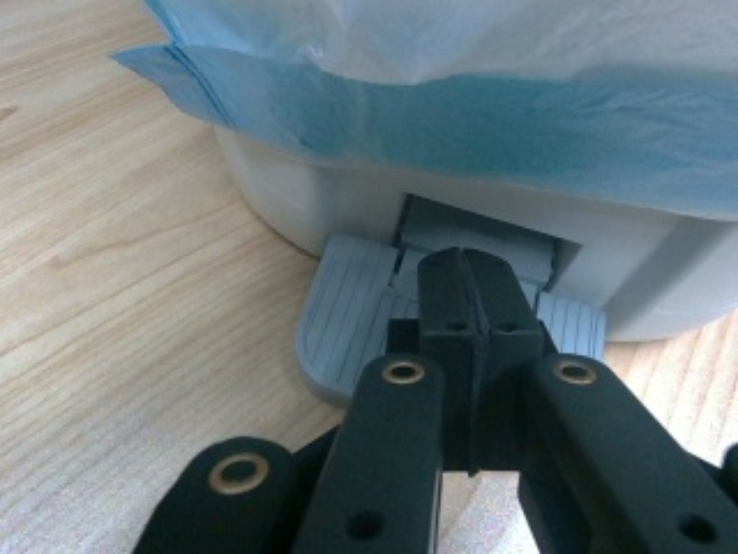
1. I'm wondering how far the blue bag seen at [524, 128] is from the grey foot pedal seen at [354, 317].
57 mm.
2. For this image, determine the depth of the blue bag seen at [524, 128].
73 mm.
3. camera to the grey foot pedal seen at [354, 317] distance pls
113 mm.
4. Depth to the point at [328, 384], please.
107 mm.
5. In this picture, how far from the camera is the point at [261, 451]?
62 mm.
